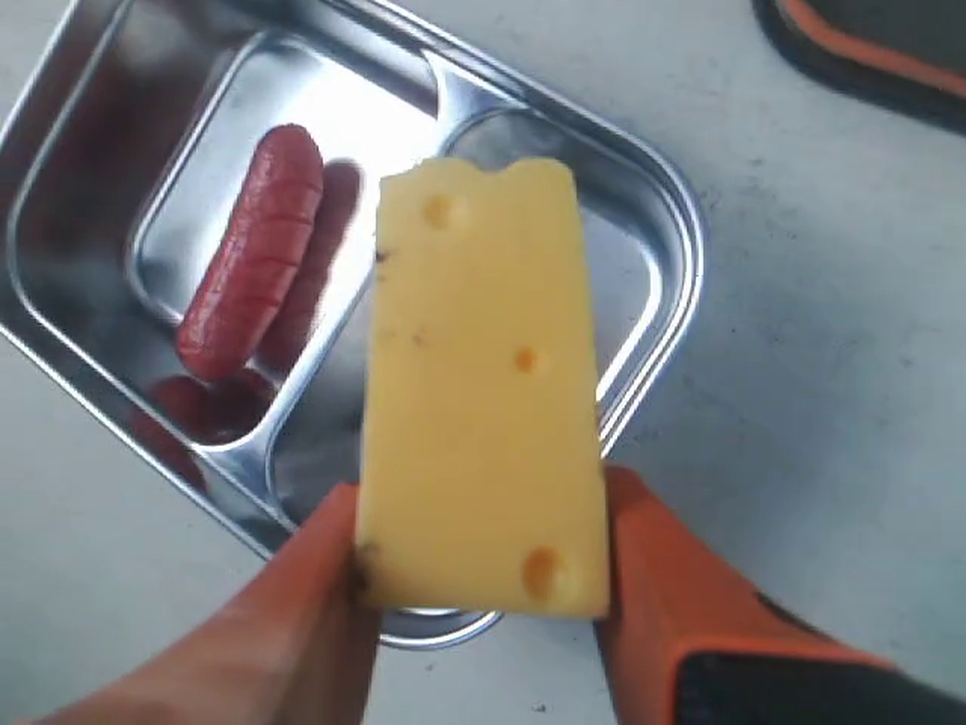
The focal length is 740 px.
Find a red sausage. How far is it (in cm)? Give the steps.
Position in the image: (249, 275)
Endpoints: (204, 378), (309, 135)
Size in pixels = √((309 − 204)² + (378 − 135)²) = 265 px
Actual size ≈ 9.2 cm
Distance from the camera = focal length × actual size ÷ size in pixels = 740 × 9.2 ÷ 265 = 25.7 cm
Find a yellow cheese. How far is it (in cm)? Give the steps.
Position in the image: (485, 502)
Endpoints: (483, 172), (483, 609)
Size in pixels = 609 − 172 = 437 px
Actual size ≈ 6.1 cm
Distance from the camera = focal length × actual size ÷ size in pixels = 740 × 6.1 ÷ 437 = 10.3 cm
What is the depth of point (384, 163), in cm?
27.5
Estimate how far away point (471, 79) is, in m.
0.214
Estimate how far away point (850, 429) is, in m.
0.225
